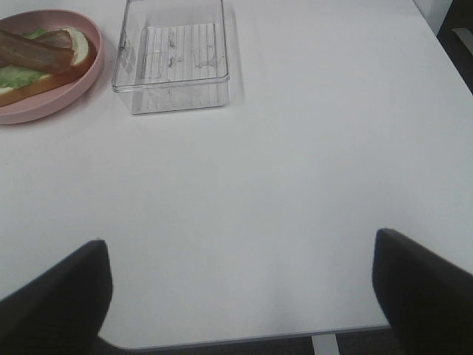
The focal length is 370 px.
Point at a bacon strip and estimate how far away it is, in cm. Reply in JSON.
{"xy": [18, 51], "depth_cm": 47.2}
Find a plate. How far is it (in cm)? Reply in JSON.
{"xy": [33, 107], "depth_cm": 42.9}
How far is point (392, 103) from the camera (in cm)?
43.2
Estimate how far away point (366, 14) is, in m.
0.528
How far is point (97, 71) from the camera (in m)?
0.473
